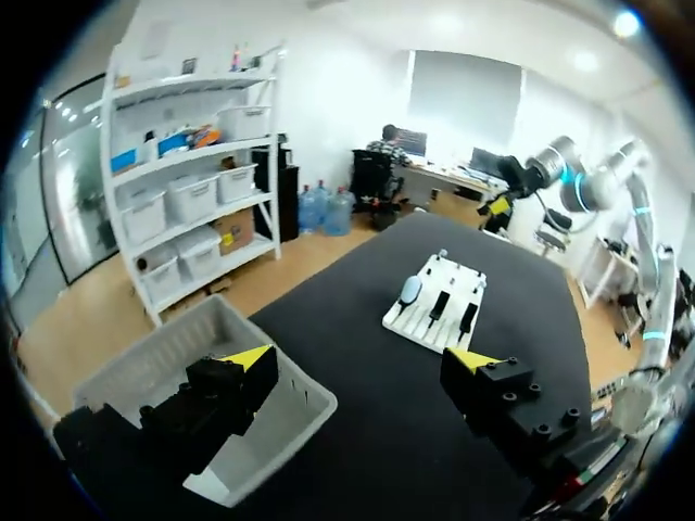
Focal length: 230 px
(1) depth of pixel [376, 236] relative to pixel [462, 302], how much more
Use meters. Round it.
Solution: 0.24 m
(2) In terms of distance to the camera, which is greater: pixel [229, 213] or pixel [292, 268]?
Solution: pixel [292, 268]
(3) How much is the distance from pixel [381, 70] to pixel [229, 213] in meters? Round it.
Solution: 2.74 m
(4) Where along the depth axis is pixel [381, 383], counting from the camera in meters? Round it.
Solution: 0.29 m
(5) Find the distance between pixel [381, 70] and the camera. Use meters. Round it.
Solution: 2.25 m
